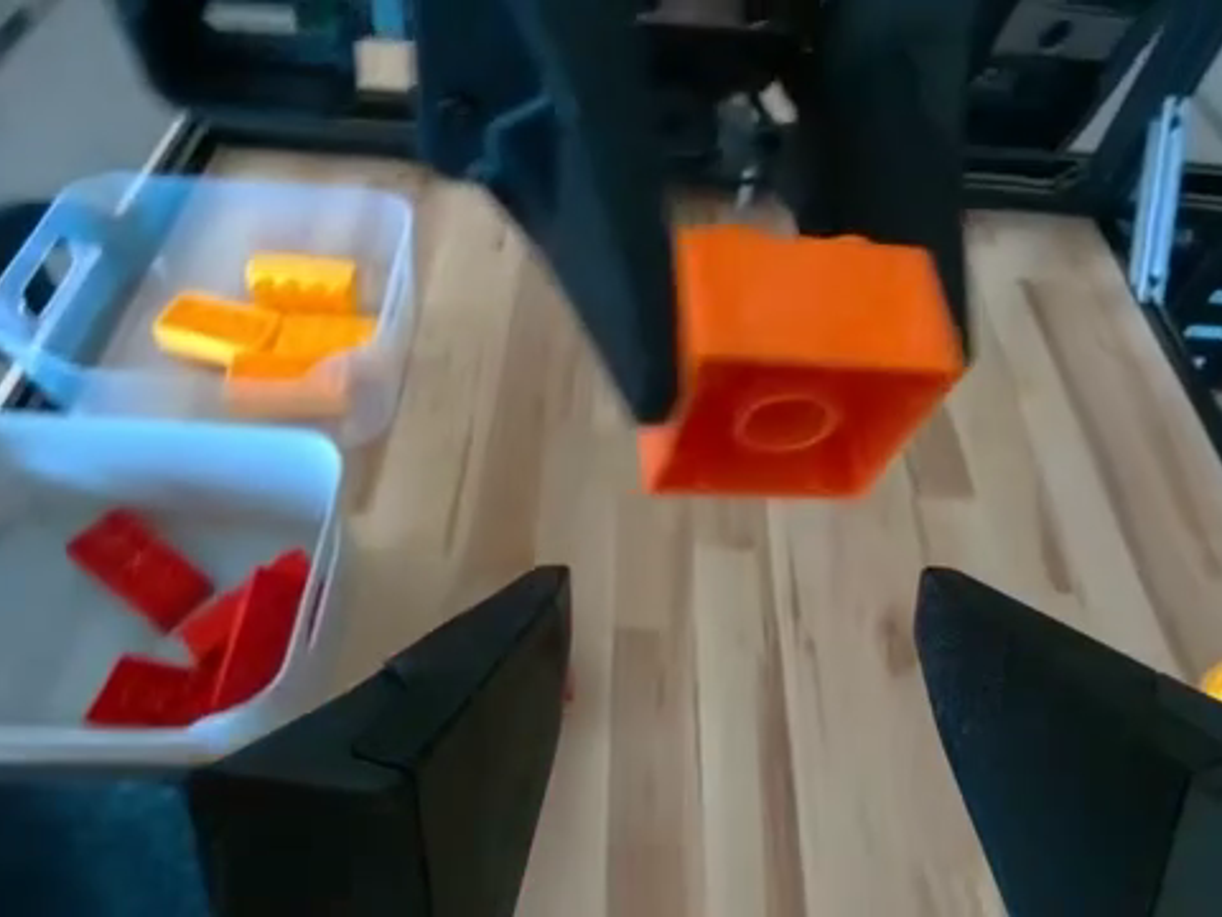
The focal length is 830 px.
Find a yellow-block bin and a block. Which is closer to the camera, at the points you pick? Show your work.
Yellow-block bin: pixel (220, 304), depth ≈ 49.6 cm
Block: pixel (803, 362), depth ≈ 9.5 cm
Comparison: 9.5 < 49.6
Answer: block
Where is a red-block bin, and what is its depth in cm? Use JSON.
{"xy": [16, 599], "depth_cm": 39.0}
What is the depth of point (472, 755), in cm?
6.8
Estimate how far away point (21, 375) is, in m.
0.445
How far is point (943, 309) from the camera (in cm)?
10.4
